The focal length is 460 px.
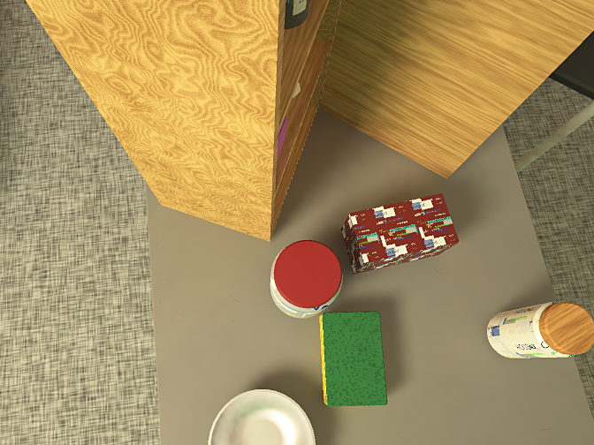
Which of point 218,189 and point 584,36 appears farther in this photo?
point 218,189

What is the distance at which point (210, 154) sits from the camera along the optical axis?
428 millimetres

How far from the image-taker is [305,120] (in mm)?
713

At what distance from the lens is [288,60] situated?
386 mm

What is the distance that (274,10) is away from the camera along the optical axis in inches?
9.00

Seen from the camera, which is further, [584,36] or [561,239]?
[561,239]

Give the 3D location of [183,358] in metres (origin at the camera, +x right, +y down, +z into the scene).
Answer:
(-0.152, 0.182, 0.611)

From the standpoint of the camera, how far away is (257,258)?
0.658 metres

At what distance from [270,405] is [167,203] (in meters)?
0.307

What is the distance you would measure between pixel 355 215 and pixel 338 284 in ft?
0.341

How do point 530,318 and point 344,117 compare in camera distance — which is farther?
point 344,117

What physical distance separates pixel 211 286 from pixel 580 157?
1399mm

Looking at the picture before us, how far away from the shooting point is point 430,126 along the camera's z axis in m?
0.623

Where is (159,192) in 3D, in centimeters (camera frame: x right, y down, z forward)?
(-18.4, -4.1, 60.8)

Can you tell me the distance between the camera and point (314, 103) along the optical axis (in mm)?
714

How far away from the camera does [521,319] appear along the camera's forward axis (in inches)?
22.19

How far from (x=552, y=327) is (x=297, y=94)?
0.381 m
